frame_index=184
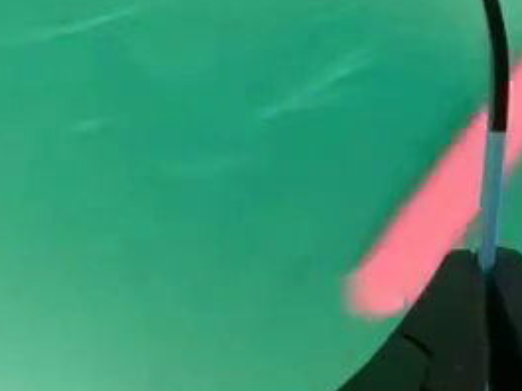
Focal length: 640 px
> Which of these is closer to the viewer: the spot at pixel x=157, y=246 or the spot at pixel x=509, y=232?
The spot at pixel x=509, y=232.
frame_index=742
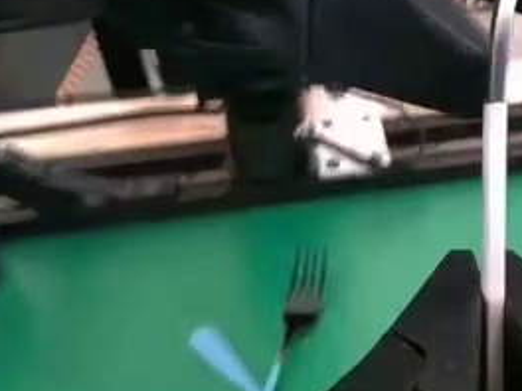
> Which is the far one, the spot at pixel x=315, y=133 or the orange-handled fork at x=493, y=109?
The spot at pixel x=315, y=133.
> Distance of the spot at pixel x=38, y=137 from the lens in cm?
56.1 centimeters.
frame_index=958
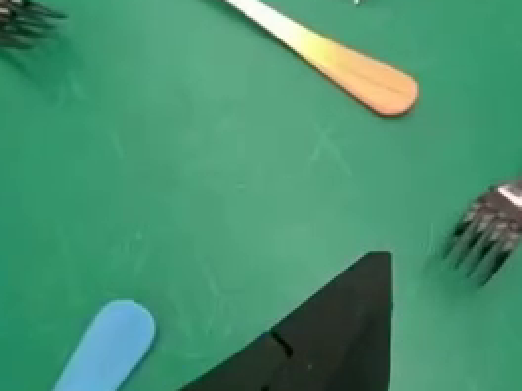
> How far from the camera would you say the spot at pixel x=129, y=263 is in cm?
23.4 centimeters.
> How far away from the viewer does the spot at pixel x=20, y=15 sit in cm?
26.6 centimeters.
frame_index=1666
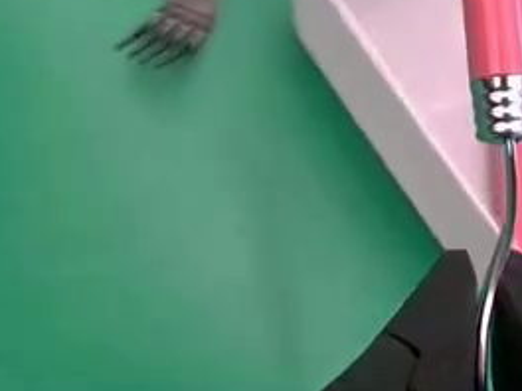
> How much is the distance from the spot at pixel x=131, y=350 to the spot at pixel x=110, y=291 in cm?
2.2 centimeters.
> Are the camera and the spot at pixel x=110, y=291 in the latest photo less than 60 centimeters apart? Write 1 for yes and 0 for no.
1
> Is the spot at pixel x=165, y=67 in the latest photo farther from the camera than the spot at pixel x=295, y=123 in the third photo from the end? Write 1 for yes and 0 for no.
0
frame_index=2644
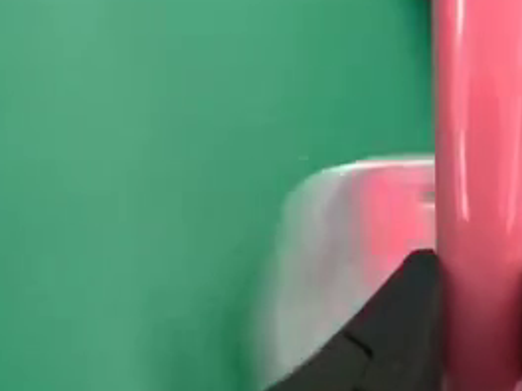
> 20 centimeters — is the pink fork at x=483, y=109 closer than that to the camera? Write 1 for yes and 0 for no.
1
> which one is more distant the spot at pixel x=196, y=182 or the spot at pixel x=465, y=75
The spot at pixel x=196, y=182.
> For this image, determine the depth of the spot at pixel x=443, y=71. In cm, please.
8.4 centimeters.
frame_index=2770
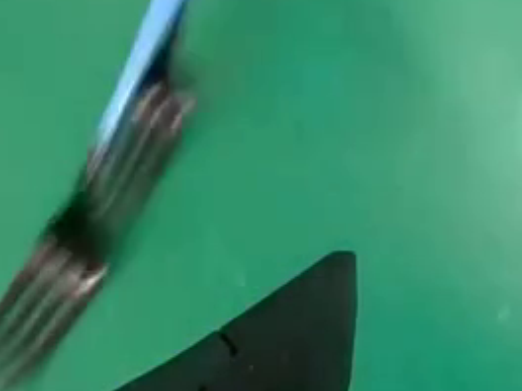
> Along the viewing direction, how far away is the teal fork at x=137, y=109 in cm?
24.3 centimeters.
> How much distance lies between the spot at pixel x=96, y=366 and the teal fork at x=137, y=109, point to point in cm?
8.8 centimeters.
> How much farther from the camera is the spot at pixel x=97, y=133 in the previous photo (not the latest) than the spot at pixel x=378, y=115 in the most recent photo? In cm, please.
5.3 centimeters.
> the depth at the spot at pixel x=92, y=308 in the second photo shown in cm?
41.2 centimeters.
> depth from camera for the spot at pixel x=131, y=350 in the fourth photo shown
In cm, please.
23.9 centimeters.
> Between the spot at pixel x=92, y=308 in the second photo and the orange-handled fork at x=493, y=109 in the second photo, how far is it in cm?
35.4 centimeters.
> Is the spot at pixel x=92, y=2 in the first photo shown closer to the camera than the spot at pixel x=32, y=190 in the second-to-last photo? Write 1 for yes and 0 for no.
1
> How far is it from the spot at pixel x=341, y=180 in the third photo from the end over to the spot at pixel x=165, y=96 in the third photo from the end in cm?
7.8 centimeters.
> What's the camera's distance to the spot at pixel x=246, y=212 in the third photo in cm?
24.1 centimeters.
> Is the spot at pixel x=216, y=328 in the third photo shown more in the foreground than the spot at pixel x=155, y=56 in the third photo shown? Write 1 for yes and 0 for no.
1
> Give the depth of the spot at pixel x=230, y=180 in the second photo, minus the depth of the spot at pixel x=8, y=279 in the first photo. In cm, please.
22.3 centimeters.
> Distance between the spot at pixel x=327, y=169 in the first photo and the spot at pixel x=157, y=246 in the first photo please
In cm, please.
6.3 centimeters.
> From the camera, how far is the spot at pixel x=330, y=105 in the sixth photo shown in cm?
22.5 centimeters.
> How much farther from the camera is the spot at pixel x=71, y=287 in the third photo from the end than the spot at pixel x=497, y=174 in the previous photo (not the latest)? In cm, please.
16.1 centimeters.
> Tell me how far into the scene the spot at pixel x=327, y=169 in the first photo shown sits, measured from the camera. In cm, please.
20.4 centimeters.
